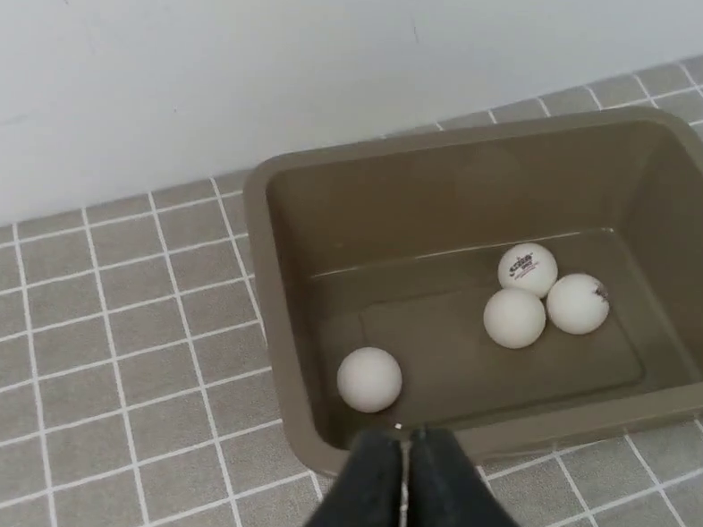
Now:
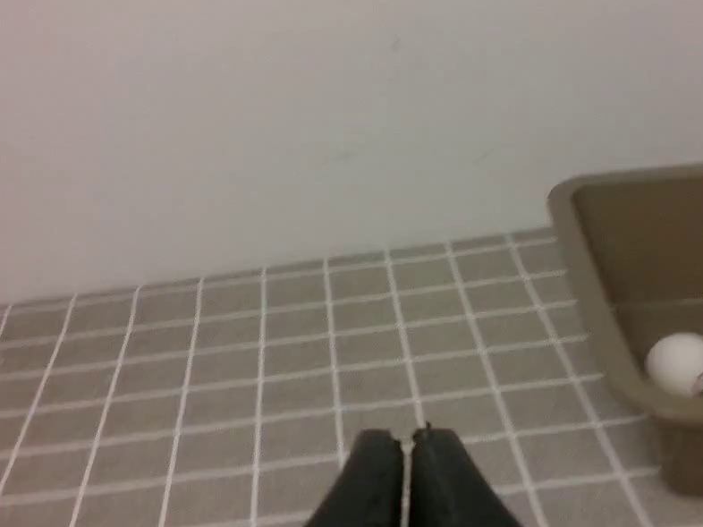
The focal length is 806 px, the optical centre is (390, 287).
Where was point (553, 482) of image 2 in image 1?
[253, 490]
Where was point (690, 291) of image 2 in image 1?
[382, 256]
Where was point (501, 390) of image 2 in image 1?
[207, 387]
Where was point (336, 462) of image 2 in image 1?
[46, 496]
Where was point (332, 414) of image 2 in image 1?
[36, 440]
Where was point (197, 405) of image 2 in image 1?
out of view
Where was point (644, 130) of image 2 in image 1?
[339, 79]
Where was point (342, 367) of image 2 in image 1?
[43, 376]
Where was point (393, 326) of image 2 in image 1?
[97, 315]
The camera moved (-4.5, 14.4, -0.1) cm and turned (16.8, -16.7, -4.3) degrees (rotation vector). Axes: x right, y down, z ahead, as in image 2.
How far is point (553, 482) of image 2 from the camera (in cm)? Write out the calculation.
In image 1: (253, 490)
Lens distortion: small
Without the rotation = (253, 490) rotated by (-16.8, 16.7, 4.3) degrees = (463, 764)
Disparity in y = 764 - 482 = 282 px
Pixels from centre = 764 - 287 = 477 px
Depth = (focal length · move down - pixels from centre · move ahead) / disparity = (806 · 14.4 - 477 · (-0.1)) / 282 = (11606.4 - (-47.7)) / 282 = 11654.1 / 282 = 41.3 cm
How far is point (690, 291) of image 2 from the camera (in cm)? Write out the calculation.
In image 1: (382, 256)
Lens distortion: small
Without the rotation = (382, 256) rotated by (-16.8, 16.7, 4.3) degrees = (622, 511)
Disparity in y = 511 - 291 = 220 px
Pixels from centre = 511 - 287 = 224 px
Depth = (focal length · move down - pixels from centre · move ahead) / disparity = (806 · 14.4 - 224 · (-0.1)) / 220 = (11606.4 - (-22.4)) / 220 = 11628.8 / 220 = 52.9 cm
